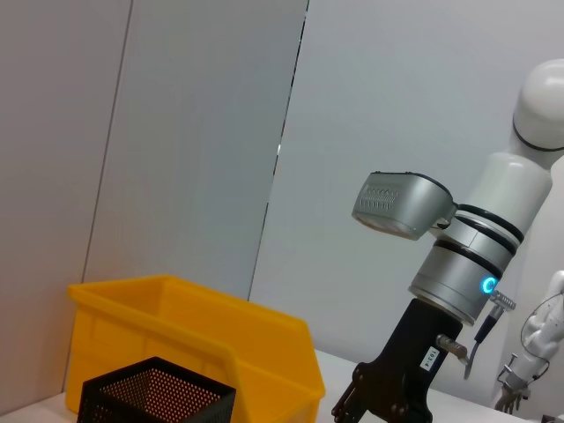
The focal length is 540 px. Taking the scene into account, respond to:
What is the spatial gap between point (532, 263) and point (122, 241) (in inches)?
82.60

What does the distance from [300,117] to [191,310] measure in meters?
0.416

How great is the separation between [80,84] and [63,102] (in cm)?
2.5

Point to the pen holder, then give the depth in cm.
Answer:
[154,392], 39.2 cm

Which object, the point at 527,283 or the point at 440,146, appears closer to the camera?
the point at 440,146

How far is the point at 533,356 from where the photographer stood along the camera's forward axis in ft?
5.877

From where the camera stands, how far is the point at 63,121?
465 mm

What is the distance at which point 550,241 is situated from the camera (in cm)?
224.2

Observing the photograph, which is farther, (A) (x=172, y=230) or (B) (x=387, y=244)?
(B) (x=387, y=244)

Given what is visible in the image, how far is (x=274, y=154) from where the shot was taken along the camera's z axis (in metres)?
0.879

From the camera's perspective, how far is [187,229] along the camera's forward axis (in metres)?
0.685

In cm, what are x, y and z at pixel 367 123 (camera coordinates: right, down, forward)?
(14.4, -14.2, 84.4)

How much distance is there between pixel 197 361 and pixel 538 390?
87.64 inches

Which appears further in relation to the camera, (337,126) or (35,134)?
(337,126)

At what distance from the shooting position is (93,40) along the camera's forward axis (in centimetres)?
47.6

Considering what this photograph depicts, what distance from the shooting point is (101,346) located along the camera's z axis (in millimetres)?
483

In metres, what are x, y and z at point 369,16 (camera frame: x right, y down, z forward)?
(0.146, -0.309, 0.844)

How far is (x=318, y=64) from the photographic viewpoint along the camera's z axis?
0.871m

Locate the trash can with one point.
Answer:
(194, 325)
